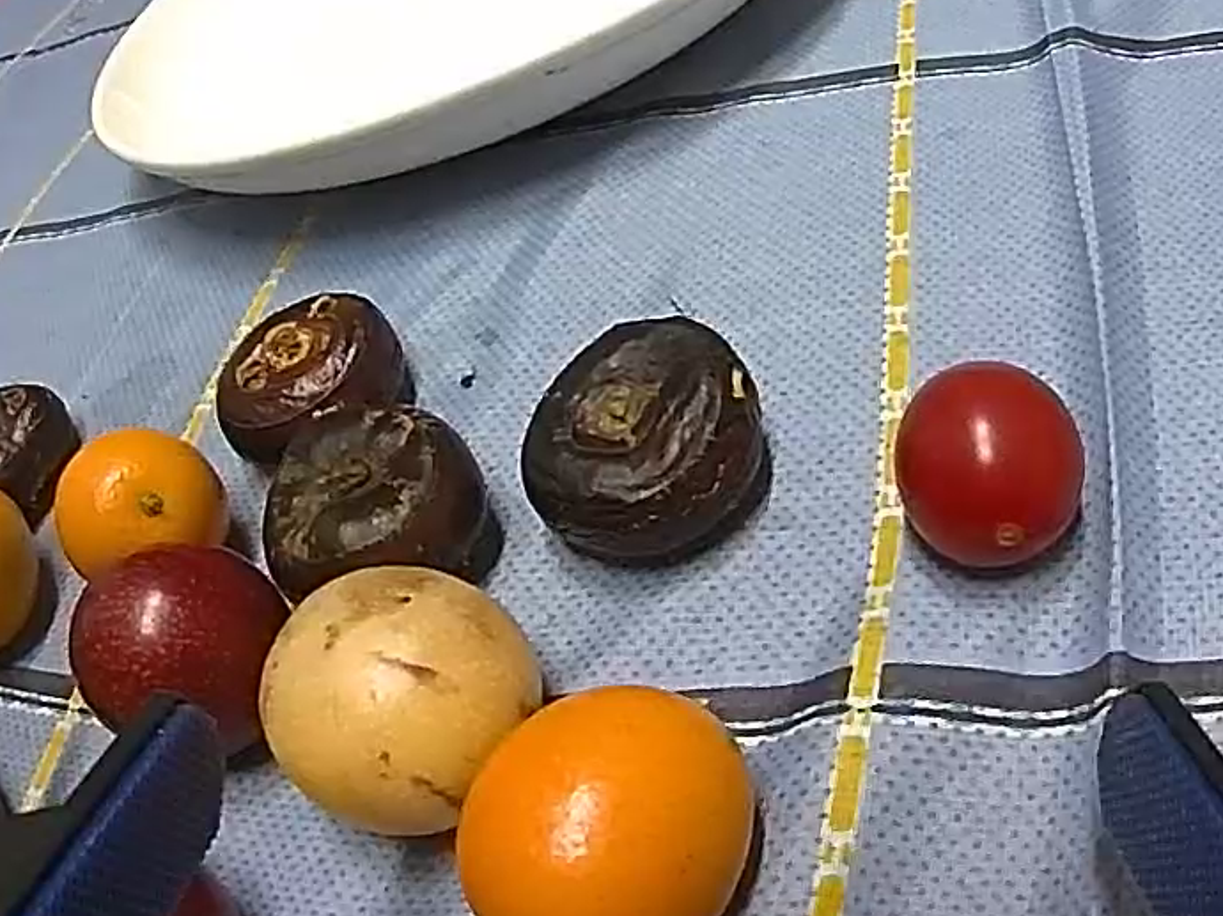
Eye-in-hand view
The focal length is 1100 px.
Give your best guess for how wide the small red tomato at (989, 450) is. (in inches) 1.1 in
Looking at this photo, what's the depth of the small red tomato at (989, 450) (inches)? 5.8 in
